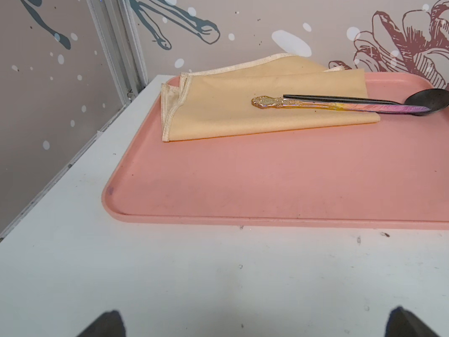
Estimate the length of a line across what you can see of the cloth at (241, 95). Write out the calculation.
True size ≈ 27.6 cm
Edge pixels: (161, 103), (365, 84)
Size in the image = sqrt((365 - 161)^2 + (103 - 84)^2) = 205 px
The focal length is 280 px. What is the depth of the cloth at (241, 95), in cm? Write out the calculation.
Depth = focal length * true size / size in the image = 280 * 27.6 / 205 = 37.7 cm
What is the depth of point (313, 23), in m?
0.417
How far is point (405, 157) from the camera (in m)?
0.303
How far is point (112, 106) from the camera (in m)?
0.474
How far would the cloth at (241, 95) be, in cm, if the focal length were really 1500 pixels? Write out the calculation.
Depth = focal length * true size / size in the image = 1500 * 27.6 / 205 = 202.0 cm
